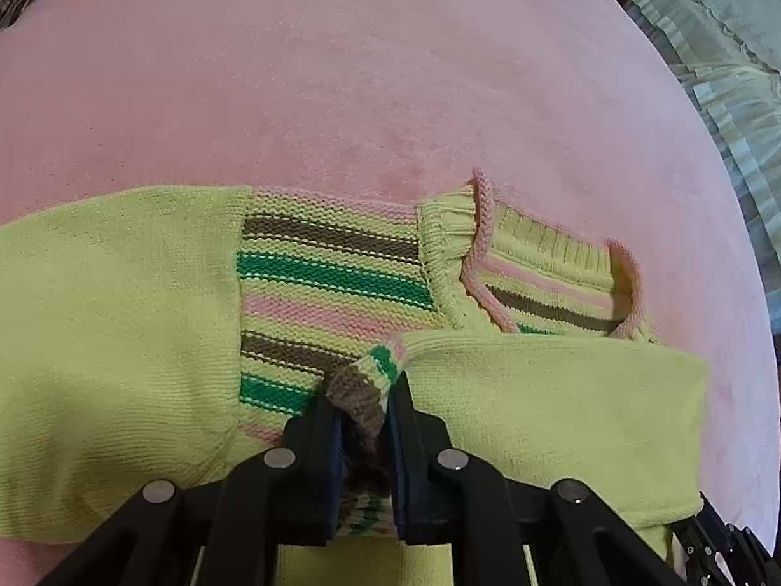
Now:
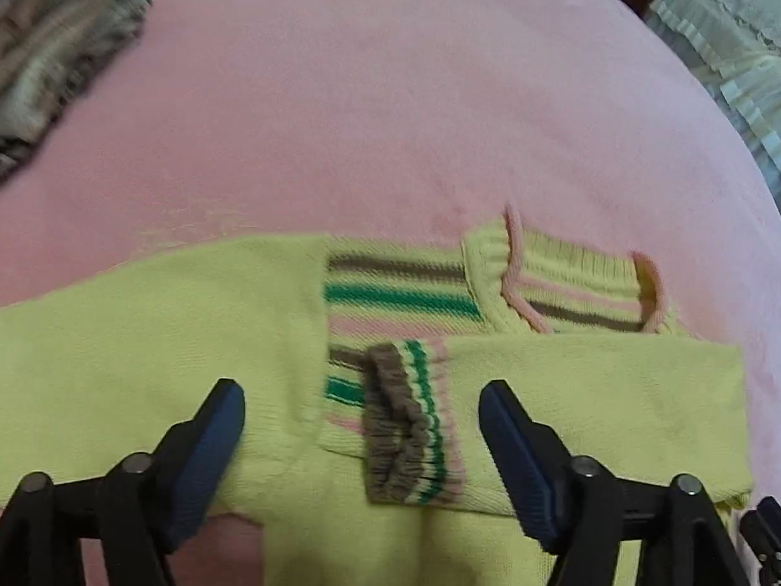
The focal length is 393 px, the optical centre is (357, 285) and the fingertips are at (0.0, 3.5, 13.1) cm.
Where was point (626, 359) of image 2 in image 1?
[593, 366]
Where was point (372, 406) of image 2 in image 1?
[298, 413]
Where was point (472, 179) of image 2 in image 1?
[434, 137]
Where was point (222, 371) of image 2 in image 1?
[110, 359]
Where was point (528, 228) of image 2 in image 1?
[497, 202]
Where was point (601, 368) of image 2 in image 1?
[572, 375]
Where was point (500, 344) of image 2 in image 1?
[458, 344]
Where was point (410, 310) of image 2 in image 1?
[346, 293]
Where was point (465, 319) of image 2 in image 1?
[415, 307]
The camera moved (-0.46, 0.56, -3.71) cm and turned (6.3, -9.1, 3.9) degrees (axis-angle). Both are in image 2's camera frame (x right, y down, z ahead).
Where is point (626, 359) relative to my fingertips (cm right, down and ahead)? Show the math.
Match in image 1: (593, 366)
Lens distortion: too large to triangulate
Depth by eye ~ 16.5 cm
Right of the camera ~ 13.9 cm
Down from the camera ~ 3.8 cm
From the fingertips = (right, down, depth) - fingertips = (13.9, 3.8, 16.5) - (0.0, 3.5, 13.1) = (13.9, 0.3, 3.4) cm
Between the fingers? no
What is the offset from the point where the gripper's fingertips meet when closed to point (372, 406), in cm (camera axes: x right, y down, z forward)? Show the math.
Match in image 1: (298, 413)
Lens distortion: small
Without the rotation = (298, 413) rotated by (-6.3, 9.1, -3.9) degrees = (370, 463)
Disparity in y = 463 - 406 = 57 px
Pixels from centre = 463 - 285 = 178 px
Depth = (focal length * move down - pixels from centre * move ahead) / disparity = (393 * 0.56 - 178 * (-3.71)) / 57 = (220.08 - (-660.38)) / 57 = 880.46 / 57 = 15.4 cm
Right of the camera ~ 0.6 cm
Down from the camera ~ 4.9 cm
From the fingertips = (right, down, depth) - fingertips = (0.6, 4.9, 15.4) - (0.0, 3.5, 13.1) = (0.6, 1.4, 2.3) cm
Between the fingers? no
